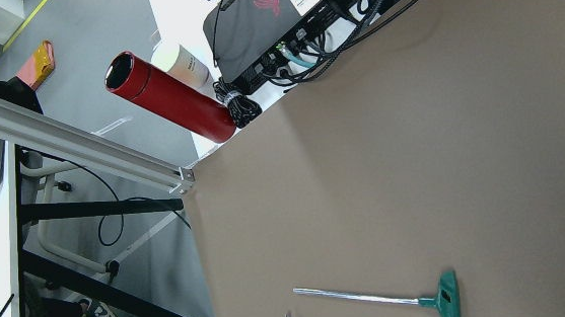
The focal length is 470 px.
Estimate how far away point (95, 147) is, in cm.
59.2
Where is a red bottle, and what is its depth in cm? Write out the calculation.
Location: (169, 100)
Endpoints: (162, 117), (180, 82)
Size in the image = √((180 − 162)² + (117 − 82)²) = 39 px
Actual size ≈ 6.0 cm
Depth = focal length × actual size / size in the image = 470 × 6.0 / 39 = 72.3 cm
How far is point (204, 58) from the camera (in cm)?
90.5
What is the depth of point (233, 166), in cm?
68.6
